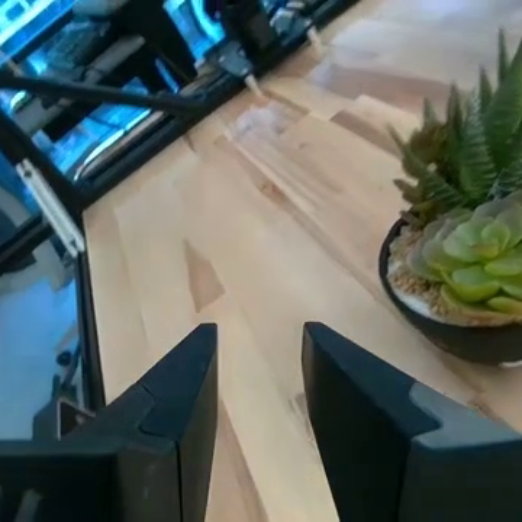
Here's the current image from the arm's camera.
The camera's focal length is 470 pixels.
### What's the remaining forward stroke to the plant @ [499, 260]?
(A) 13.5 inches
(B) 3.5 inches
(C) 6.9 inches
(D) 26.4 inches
(B)

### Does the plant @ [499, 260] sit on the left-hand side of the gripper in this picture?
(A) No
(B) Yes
(A)

